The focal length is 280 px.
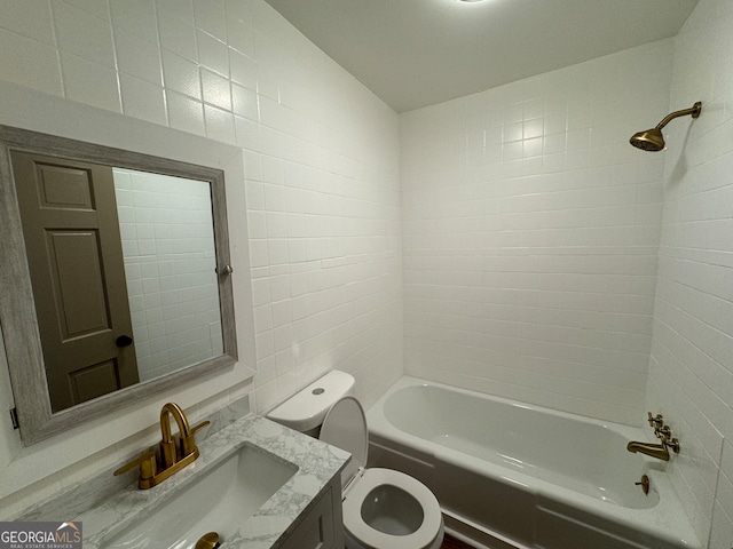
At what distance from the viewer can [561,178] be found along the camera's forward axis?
65.2 inches

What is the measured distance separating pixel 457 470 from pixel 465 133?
2.01m

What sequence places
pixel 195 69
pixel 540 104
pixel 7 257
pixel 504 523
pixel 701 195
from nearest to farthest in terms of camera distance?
pixel 7 257
pixel 195 69
pixel 701 195
pixel 504 523
pixel 540 104

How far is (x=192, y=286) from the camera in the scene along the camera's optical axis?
951 mm

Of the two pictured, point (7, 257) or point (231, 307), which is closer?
point (7, 257)

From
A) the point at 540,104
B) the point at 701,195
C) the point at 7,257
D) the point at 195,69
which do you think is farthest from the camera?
the point at 540,104

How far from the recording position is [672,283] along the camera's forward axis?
51.7 inches

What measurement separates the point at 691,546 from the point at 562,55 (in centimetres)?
218

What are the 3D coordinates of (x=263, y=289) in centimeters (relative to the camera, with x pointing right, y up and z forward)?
(-42, -6, 115)

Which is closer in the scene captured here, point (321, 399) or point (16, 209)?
point (16, 209)

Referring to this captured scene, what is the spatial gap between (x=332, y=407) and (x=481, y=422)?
4.35 ft

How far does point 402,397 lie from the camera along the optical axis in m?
2.11

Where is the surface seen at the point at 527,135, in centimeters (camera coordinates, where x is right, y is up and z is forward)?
(98, 85, 171)

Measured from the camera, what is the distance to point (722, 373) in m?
0.92

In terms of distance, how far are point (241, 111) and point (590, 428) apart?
2.45 meters

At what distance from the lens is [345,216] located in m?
1.60

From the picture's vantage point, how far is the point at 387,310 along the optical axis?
2.08 metres

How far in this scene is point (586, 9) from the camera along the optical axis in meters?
1.17

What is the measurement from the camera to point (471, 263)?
77.5 inches

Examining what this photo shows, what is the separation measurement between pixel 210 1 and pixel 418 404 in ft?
7.97

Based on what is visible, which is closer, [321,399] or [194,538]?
[194,538]

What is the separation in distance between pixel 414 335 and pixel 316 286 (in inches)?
44.7

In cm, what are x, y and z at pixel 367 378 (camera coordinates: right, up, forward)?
(0, -69, 187)
